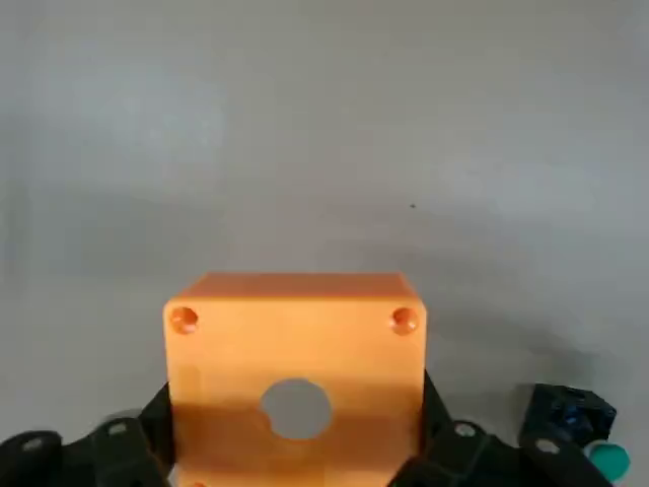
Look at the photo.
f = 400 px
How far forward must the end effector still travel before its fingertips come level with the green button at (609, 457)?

About 18.5 cm along the axis.

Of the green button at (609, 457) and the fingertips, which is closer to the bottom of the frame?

The green button at (609, 457) is nearer the bottom of the frame than the fingertips.

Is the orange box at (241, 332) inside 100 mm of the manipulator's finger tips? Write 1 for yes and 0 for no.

1

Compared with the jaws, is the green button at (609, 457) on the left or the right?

That's right.

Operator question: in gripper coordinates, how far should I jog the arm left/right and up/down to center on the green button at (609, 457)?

Shift 26.3 cm to the right and 16.2 cm down.

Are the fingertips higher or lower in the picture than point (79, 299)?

The fingertips are lower in the picture.

